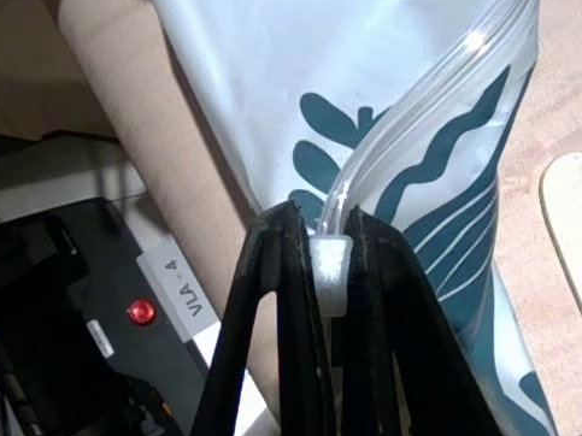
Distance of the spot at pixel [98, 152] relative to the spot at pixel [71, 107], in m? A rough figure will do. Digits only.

0.34

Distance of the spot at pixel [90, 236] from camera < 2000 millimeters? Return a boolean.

true

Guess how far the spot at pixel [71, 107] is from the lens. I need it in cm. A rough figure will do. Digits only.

113

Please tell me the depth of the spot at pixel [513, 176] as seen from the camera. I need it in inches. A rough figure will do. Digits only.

11

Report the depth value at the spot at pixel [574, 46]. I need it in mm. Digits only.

287

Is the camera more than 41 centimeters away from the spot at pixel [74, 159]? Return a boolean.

true

